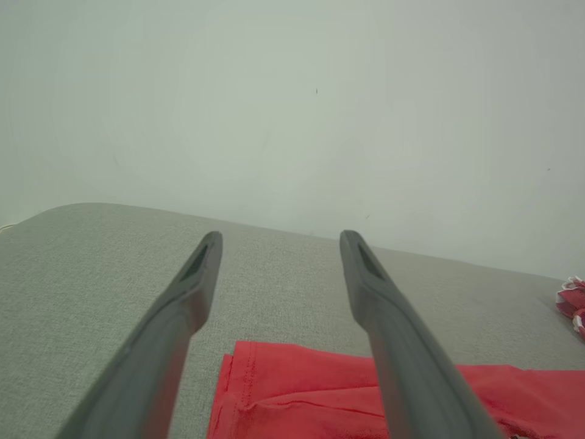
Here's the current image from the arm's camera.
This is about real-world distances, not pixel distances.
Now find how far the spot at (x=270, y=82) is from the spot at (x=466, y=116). 41.4 cm
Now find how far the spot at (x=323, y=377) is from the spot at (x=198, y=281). 20.5 cm
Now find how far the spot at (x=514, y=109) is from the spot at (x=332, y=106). 38.9 cm
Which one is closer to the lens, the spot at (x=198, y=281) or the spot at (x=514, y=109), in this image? the spot at (x=198, y=281)
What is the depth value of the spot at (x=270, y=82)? 58.2 cm
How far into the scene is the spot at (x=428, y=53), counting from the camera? 58.0 cm
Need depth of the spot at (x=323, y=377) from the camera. 24.7 cm
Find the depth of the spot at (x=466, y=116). 63.1 cm
